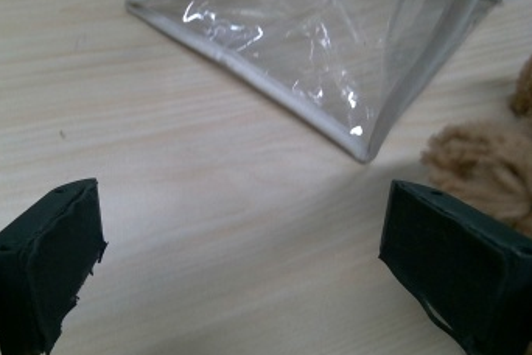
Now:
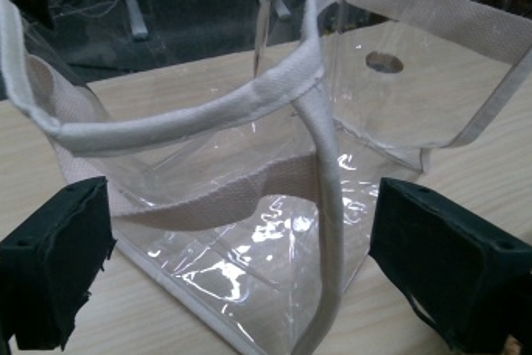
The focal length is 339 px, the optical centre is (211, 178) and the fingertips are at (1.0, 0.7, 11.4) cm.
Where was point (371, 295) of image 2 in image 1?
[450, 95]
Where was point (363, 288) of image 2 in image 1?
[442, 89]
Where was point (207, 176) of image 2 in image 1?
out of view
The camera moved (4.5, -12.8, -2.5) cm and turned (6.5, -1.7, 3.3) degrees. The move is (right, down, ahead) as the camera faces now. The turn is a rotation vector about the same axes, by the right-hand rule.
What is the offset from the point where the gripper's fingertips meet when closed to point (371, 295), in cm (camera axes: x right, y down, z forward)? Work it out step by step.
Same point in image 1: (450, 95)
Lens distortion: small
Corrected for the turn = (450, 95) rotated by (-6.5, 1.7, -3.3) degrees = (455, 120)
Parallax in y = 120 - 295 = -175 px
Pixels from centre = 120 - 178 = -58 px
Depth = (focal length * move down - pixels from centre * move ahead) / parallax = (339 * (-12.8) - (-58) * (-2.5)) / (-175) = (-4339.2 - 145) / (-175) = -4484.2 / (-175) = 25.6 cm
Right of the camera = (x - centre x) * depth / focal length = (371 - 211) * 25.6 / 339 = 12.1 cm
Down from the camera = (y - centre y) * depth / focal length = (295 - 178) * 25.6 / 339 = 8.8 cm
From the fingertips = (right, down, depth) - fingertips = (12.1, 8.8, 25.6) - (1.0, 0.7, 11.4) = (11.1, 8.1, 14.2) cm
Is that point where the fingertips would close? no
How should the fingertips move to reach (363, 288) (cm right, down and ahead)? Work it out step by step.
Same point in image 1: (442, 89)
Lens distortion: small
Corrected for the turn = (442, 89) rotated by (-6.5, 1.7, -3.3) degrees = (446, 114)
Parallax in y = 114 - 288 = -174 px
Pixels from centre = 114 - 178 = -64 px
Depth = (focal length * move down - pixels from centre * move ahead) / parallax = (339 * (-12.8) - (-64) * (-2.5)) / (-174) = (-4339.2 - 160) / (-174) = -4499.2 / (-174) = 25.9 cm
Right of the camera = (x - centre x) * depth / focal length = (363 - 211) * 25.9 / 339 = 11.6 cm
Down from the camera = (y - centre y) * depth / focal length = (288 - 178) * 25.9 / 339 = 8.4 cm
From the fingertips = (right, down, depth) - fingertips = (11.6, 8.4, 25.9) - (1.0, 0.7, 11.4) = (10.6, 7.7, 14.5) cm
Is that point where the fingertips would close? no
